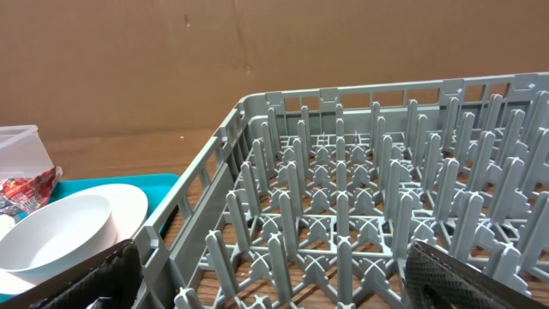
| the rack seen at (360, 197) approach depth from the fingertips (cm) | 21 |
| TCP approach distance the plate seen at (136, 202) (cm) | 26 |
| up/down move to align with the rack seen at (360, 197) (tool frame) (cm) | 11 down |
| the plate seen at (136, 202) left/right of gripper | left |
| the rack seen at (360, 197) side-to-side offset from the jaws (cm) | 10 right |
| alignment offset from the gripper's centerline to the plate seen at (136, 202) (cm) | 20 left; 16 down |
